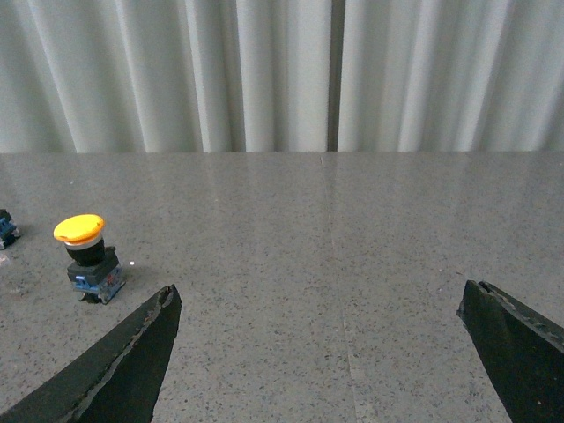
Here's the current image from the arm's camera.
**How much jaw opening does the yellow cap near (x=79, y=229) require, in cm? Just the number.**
4

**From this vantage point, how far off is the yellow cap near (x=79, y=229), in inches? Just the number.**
11

